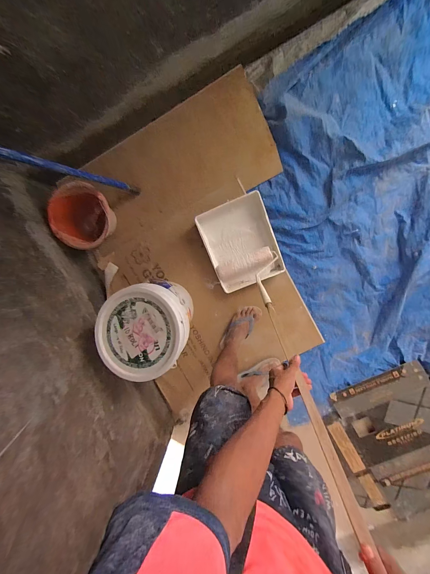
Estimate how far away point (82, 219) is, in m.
0.947
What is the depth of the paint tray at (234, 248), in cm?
103.6
